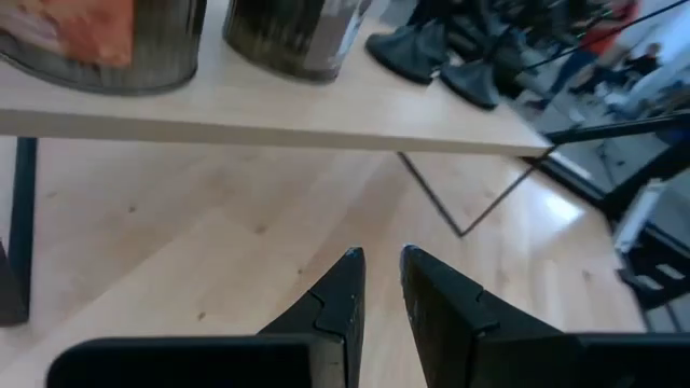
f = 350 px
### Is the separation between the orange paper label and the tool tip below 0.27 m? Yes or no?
Yes

